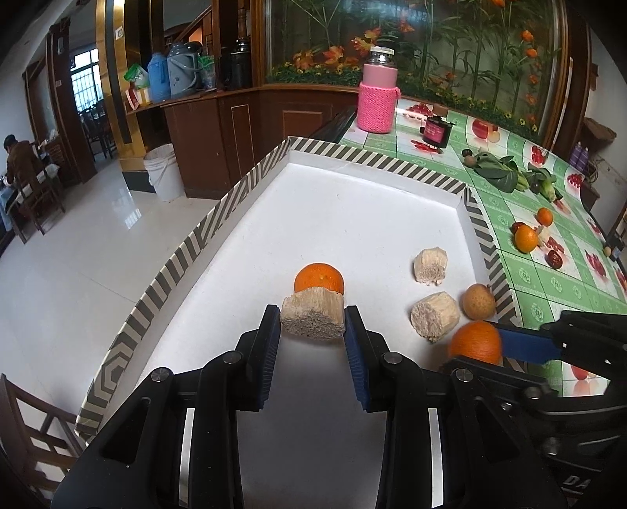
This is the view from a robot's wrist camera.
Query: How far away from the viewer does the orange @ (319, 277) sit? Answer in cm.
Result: approximately 14.2 cm
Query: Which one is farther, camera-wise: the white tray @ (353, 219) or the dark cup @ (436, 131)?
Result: the dark cup
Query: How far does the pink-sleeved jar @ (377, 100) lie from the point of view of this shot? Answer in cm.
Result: approximately 38.3 cm
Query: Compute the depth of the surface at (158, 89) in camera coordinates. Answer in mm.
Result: approximately 1002 mm
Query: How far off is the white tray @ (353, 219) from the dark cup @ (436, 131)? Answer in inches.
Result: approximately 14.1 in
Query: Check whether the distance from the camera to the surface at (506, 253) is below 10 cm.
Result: no
